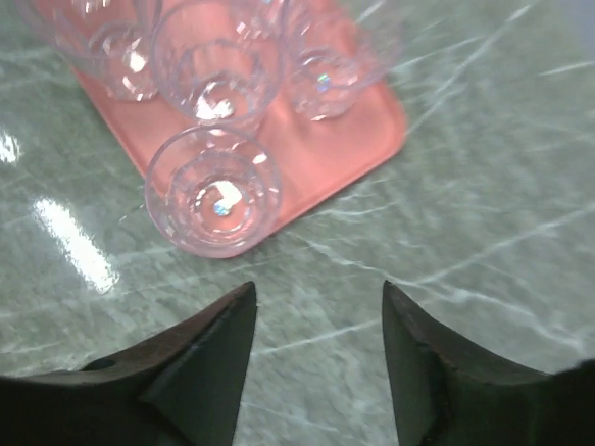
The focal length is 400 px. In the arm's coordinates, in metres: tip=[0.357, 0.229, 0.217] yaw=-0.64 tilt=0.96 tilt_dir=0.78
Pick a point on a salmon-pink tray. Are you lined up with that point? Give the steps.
Salmon-pink tray: at (321, 157)
Going straight down, the gripper lands at: (279, 279)
Error right in the picture ≈ 0.037 m
Error up in the picture ≈ 0.108 m
Picture right, in the arm's axes = (cos(yaw), sin(yaw)) = (cos(-0.64), sin(-0.64)) = (0.802, -0.597)
Picture up, in the arm's axes = (-sin(yaw), cos(yaw)) = (0.597, 0.802)
Move = error right * picture right + error up * picture up = 0.037 * (0.802, -0.597) + 0.108 * (0.597, 0.802) = (0.094, 0.065) m
Target = tip + move = (0.357, 0.229) + (0.094, 0.065) = (0.451, 0.294) m
Distance to move = sqrt(0.094^2 + 0.065^2) = 0.114 m
Lined up (within 0.02 m)? 0.114 >= 0.02, so no
